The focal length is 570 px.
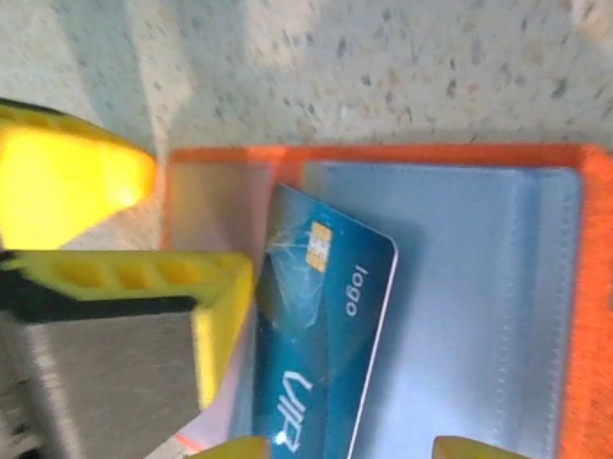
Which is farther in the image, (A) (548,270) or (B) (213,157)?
(B) (213,157)

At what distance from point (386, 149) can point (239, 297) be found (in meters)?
0.054

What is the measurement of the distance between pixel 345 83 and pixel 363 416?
0.279 feet

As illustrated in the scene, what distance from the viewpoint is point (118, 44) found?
0.743ft

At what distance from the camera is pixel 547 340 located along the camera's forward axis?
11.1cm

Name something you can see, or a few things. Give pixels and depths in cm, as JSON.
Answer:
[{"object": "card holder", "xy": [529, 278], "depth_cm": 11.3}, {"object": "blue card", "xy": [328, 365], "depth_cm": 14.1}]

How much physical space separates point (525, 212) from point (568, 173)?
0.012m

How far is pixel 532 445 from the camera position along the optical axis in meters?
0.111

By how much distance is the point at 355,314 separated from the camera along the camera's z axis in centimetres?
13.5

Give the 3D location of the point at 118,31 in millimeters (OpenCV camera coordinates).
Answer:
(-72, -76, 226)

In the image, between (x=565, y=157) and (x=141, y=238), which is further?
(x=141, y=238)

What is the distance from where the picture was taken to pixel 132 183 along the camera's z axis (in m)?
0.208

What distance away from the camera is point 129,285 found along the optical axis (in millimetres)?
131

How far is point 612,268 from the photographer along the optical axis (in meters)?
0.102

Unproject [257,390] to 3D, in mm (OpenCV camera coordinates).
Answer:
(-14, 47, 166)

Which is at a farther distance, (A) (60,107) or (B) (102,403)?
(A) (60,107)

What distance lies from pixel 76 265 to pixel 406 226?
0.245 feet

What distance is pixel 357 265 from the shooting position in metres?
0.136
